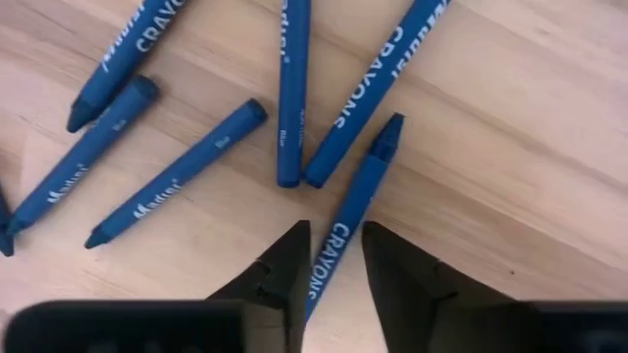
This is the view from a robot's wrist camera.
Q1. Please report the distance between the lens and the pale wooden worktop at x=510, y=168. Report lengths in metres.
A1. Depth: 0.097 m.

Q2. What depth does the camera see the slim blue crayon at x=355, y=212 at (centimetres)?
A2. Maybe 10.1 cm.

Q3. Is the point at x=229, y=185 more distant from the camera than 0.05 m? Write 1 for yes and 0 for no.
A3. 1

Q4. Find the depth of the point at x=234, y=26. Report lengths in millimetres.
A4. 94 mm.

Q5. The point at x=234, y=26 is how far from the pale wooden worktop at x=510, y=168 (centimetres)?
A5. About 9.4 cm, straight-line.

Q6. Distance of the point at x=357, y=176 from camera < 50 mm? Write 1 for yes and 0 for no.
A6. 0

